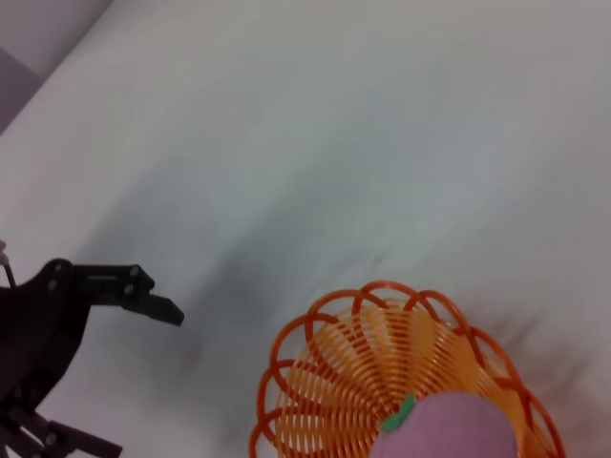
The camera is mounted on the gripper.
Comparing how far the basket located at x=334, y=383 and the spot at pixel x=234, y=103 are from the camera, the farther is the spot at pixel x=234, y=103.
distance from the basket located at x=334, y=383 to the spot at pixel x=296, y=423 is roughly 0.03 metres
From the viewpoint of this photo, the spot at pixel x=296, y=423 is 0.28 metres away.
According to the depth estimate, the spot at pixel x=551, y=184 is 0.29 metres from the camera.
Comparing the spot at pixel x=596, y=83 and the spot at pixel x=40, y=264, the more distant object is the spot at pixel x=40, y=264.
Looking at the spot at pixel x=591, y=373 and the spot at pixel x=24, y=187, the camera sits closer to the spot at pixel x=591, y=373.
